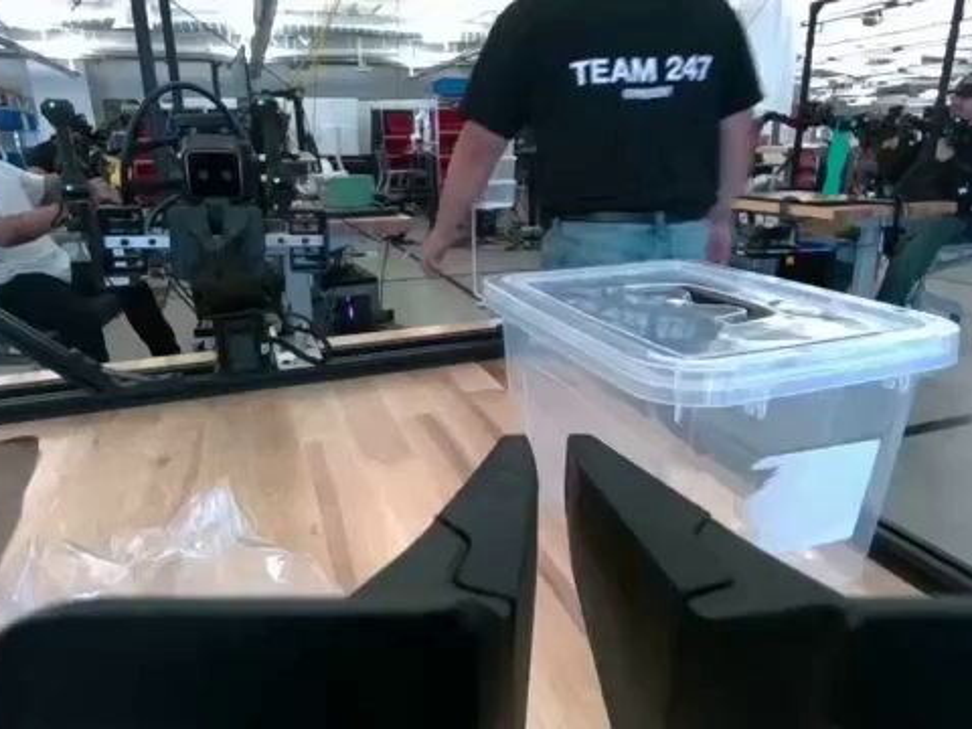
I need to line up with the box at (738, 373). How far sideways?
[1] 0.100 metres to the left
[2] 0.100 metres to the right
2
Still short of the box at (738, 373) after the jaws advance 0.09 metres straight ahead?
[1] Yes
[2] No
1
